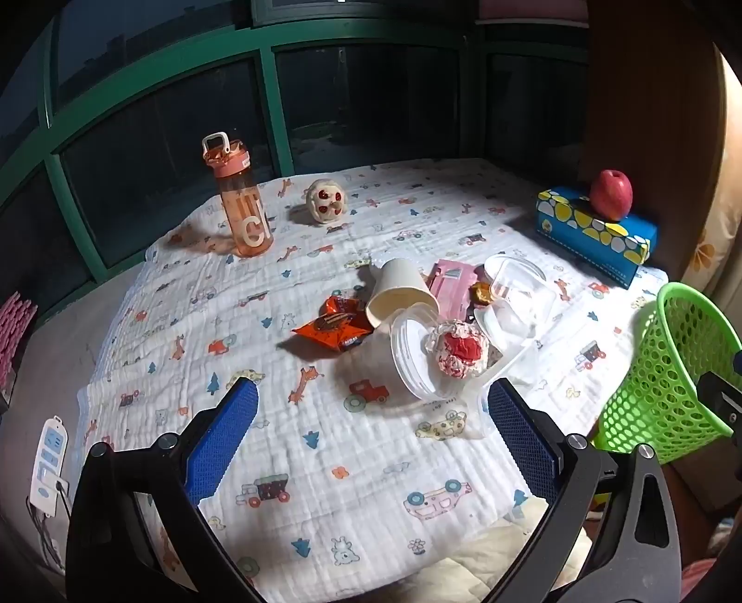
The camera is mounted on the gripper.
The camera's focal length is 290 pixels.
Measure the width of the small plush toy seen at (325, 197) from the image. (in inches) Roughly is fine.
3 inches
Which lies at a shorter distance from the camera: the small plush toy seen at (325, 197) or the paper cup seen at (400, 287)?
the paper cup
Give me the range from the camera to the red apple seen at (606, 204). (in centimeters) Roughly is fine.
32 centimeters
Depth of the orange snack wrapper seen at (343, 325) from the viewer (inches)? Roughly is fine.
12 inches
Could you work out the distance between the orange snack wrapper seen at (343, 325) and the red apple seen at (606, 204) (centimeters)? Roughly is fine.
44 centimeters
